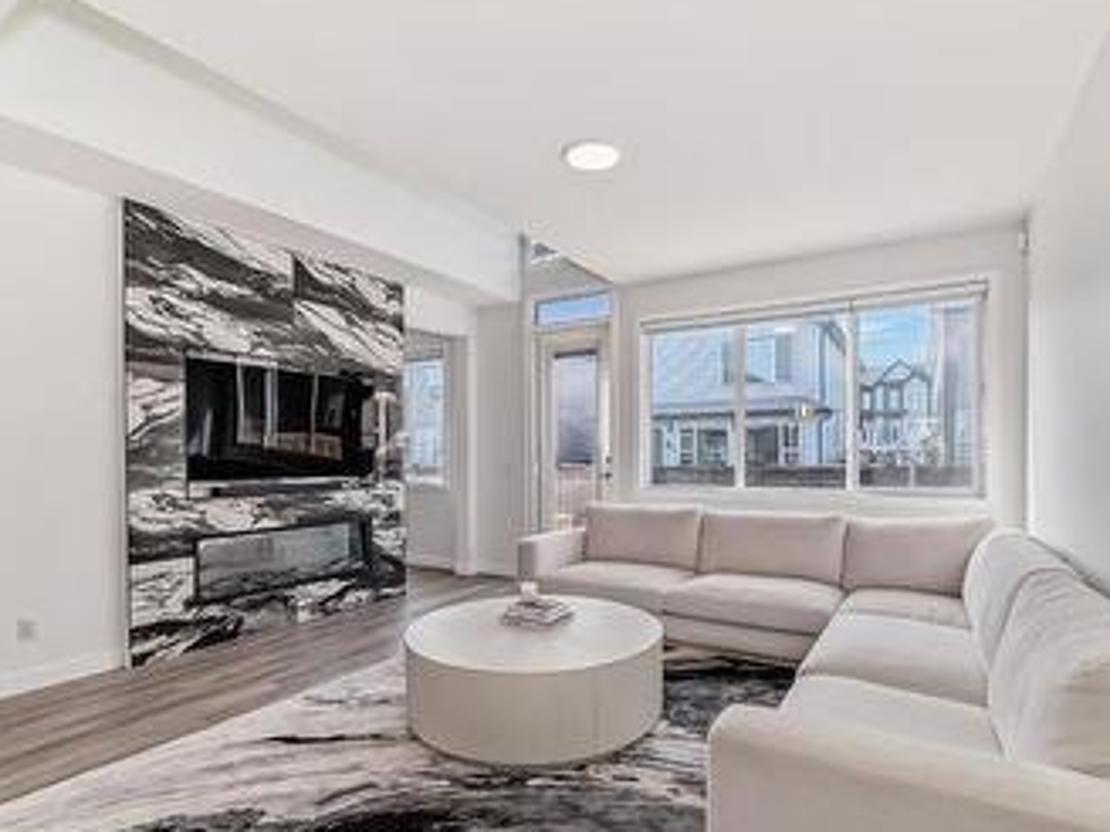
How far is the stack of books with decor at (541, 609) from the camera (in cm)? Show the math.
Edge pixels: (502, 613), (573, 613)
True size ≈ 29.9 cm
Size in pixels = 573 - 502 = 71 px
Focal length ≈ 640 px
Depth = focal length × true size / size in pixels = 640 × 29.9 / 71 = 269.5 cm
